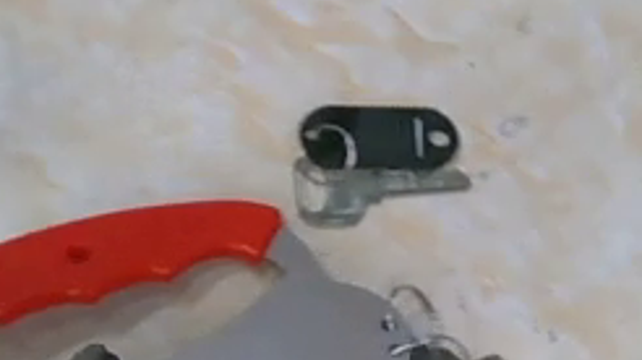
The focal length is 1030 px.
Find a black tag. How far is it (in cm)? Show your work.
Pixel: (345, 139)
Edge pixels: (301, 136), (457, 140)
Apparent span = sqrt((457 - 301)^2 + (140 - 136)^2) = 156 px
Actual span: about 4.8 cm
Depth = focal length * actual span / apparent span = 1030 * 4.8 / 156 = 31.7 cm
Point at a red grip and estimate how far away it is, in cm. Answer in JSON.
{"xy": [69, 264], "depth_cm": 29.0}
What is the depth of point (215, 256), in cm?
29.7
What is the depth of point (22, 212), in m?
0.30
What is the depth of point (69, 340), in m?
0.29
